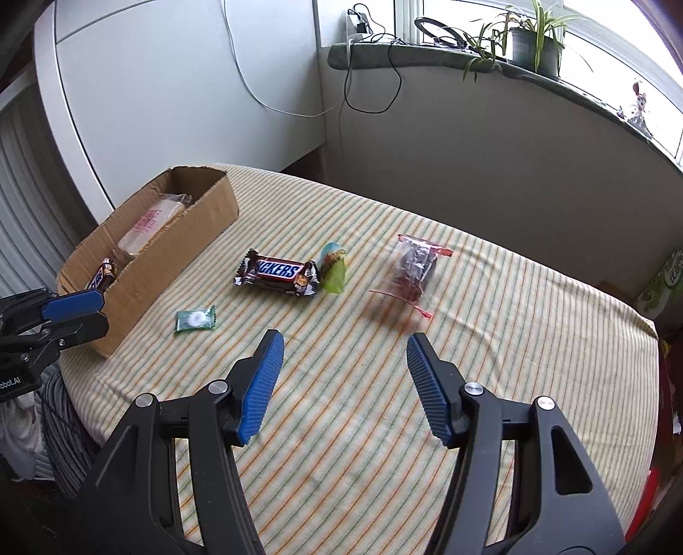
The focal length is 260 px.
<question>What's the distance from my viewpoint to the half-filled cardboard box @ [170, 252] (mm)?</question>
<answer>237mm</answer>
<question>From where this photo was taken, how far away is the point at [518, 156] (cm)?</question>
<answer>46.2cm</answer>
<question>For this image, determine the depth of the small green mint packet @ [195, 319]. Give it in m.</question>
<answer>0.220m</answer>
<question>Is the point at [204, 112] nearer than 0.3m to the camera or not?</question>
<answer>No</answer>
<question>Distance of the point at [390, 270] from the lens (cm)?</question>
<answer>25.2cm</answer>
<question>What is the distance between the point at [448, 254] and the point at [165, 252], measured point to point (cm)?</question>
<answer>28.3cm</answer>
